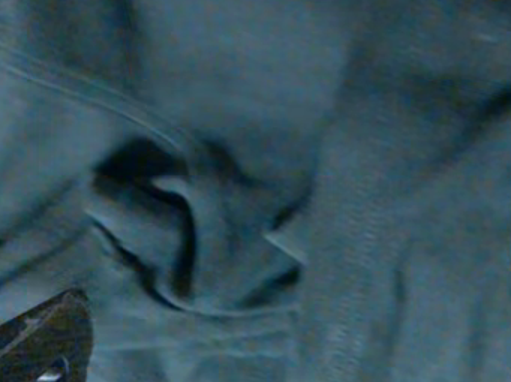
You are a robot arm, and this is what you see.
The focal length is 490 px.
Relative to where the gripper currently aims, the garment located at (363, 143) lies 1.6 cm to the right and 1.4 cm up.
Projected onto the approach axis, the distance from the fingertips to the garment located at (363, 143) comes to 6.3 cm.
